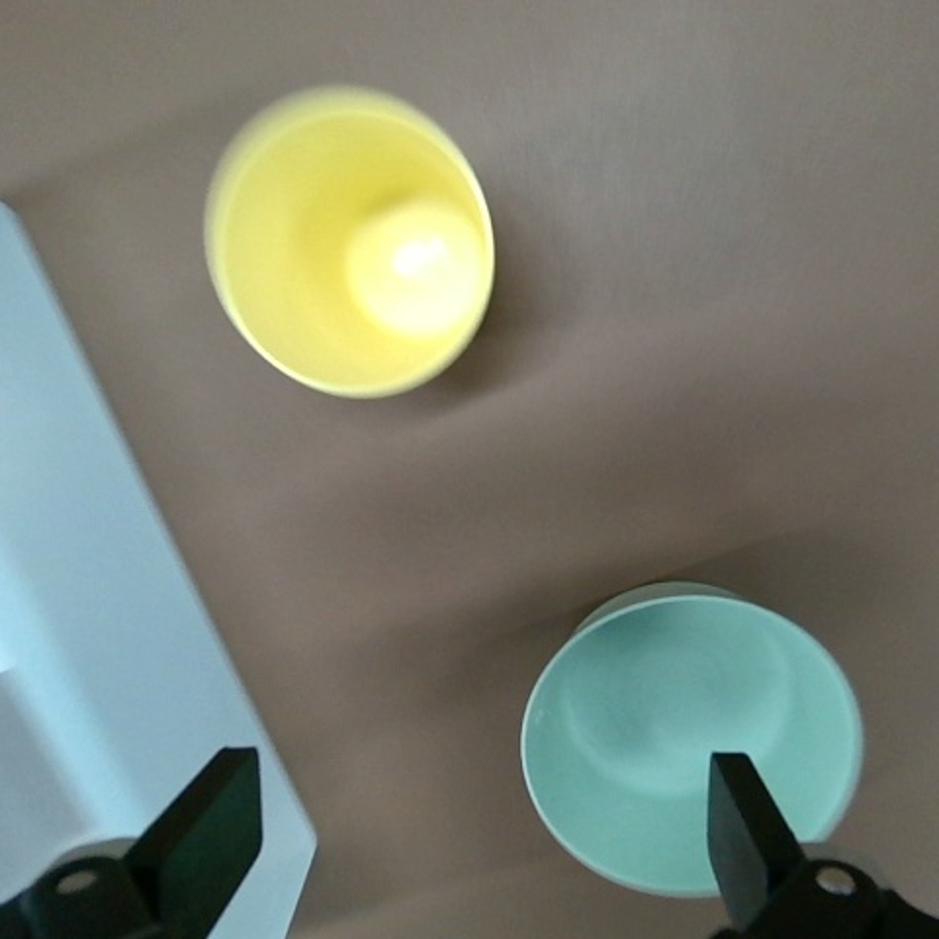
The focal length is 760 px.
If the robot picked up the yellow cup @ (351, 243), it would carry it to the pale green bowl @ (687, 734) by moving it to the right in the frame.
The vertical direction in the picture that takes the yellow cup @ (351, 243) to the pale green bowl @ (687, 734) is down.
